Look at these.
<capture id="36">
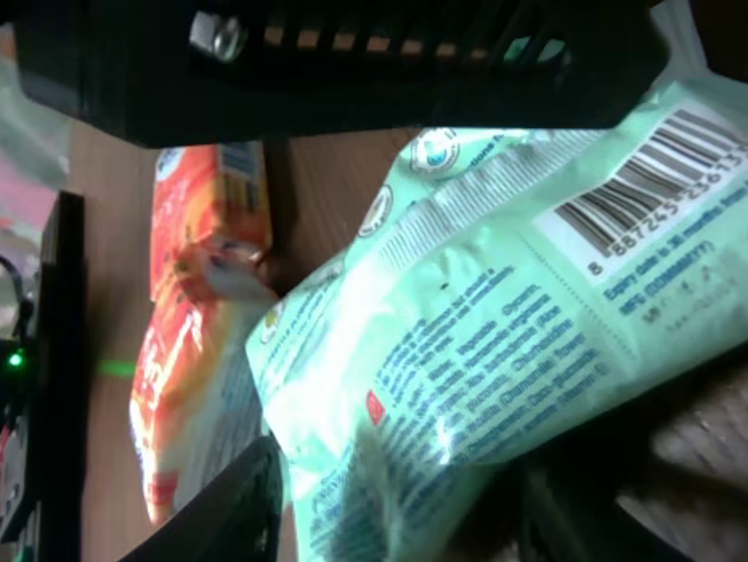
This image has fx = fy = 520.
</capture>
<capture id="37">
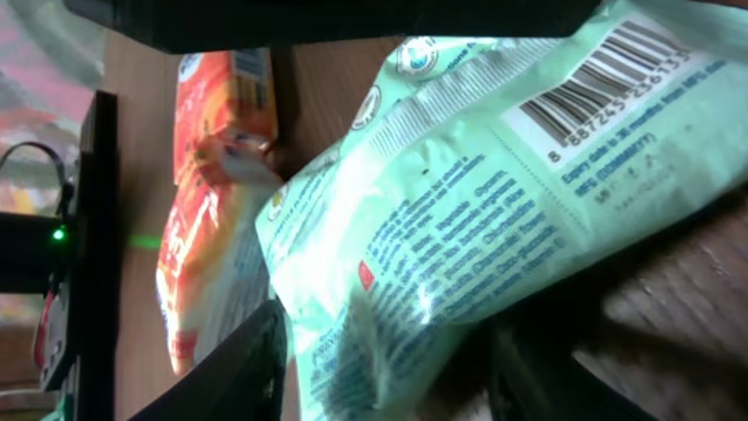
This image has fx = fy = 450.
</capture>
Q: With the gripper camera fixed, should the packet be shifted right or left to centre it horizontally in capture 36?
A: Left.
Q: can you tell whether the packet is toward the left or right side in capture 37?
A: Right.
